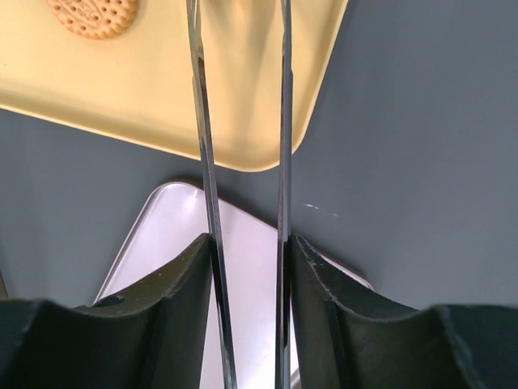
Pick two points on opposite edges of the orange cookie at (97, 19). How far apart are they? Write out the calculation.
Actual size ≈ 4.0 cm
Edges: (58, 19), (132, 19)
Apparent size = 132 - 58 = 74 px
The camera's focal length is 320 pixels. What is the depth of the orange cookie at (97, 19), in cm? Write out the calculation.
Distance from the camera = focal length · actual size / apparent size = 320 · 4.0 / 74 = 17.3 cm
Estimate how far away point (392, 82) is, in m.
0.198
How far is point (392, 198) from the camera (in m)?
0.225
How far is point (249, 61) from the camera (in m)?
0.192
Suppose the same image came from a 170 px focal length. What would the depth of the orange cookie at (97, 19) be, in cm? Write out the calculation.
Distance from the camera = focal length · actual size / apparent size = 170 · 4.0 / 74 = 9.2 cm
